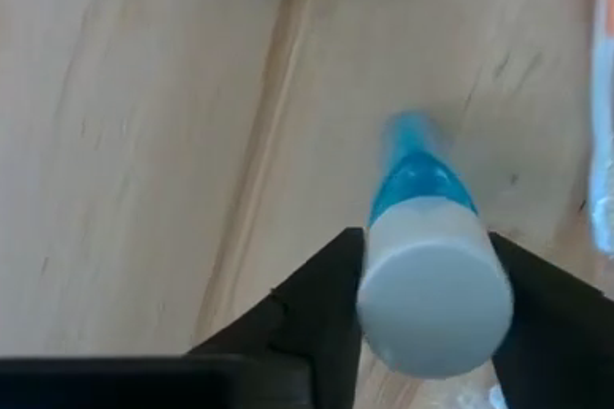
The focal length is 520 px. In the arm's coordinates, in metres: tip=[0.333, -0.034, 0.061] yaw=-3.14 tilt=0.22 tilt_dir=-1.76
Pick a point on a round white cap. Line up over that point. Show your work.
Round white cap: pixel (433, 298)
Where the gripper would land: (421, 252)
Gap right in the image ≈ -0.003 m
Gap up in the image ≈ 0.006 m, after correcting for the viewing angle (in raw pixels, the point is below the landing spot)
Image right, in the arm's axes = (cos(yaw), sin(yaw)) = (cos(-3.14), sin(-3.14)) = (-1.000, -0.002)
Image up, in the arm's axes = (-sin(yaw), cos(yaw)) = (0.002, -1.000)
Move = gap right × image right + gap up × image up = -0.003 × (-1.000, -0.002) + 0.006 × (0.002, -1.000) = (0.003, -0.006) m
New position = tip + move = (0.333, -0.034) + (0.003, -0.006) = (0.336, -0.040) m
Distance to move = √(0.003² + (-0.006)²) = 0.007 m
Lined up already (within 0.02 m)? 0.007 < 0.02, so yes
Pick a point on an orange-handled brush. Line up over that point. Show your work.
Orange-handled brush: pixel (605, 81)
Where the gripper would land: (421, 252)
Gap right in the image ≈ 0.058 m
Gap up in the image ≈ 0.038 m
Image right, in the arm's axes = (cos(yaw), sin(yaw)) = (cos(-3.14), sin(-3.14)) = (-1.000, -0.002)
Image up, in the arm's axes = (-sin(yaw), cos(yaw)) = (0.002, -1.000)
Move = gap right × image right + gap up × image up = 0.058 × (-1.000, -0.002) + 0.038 × (0.002, -1.000) = (-0.058, -0.038) m
New position = tip + move = (0.333, -0.034) + (-0.058, -0.038) = (0.275, -0.072) m
Distance to move = √((-0.058)² + (-0.038)²) = 0.069 m
Lined up already (within 0.02 m)? 0.069 ≥ 0.02, so no
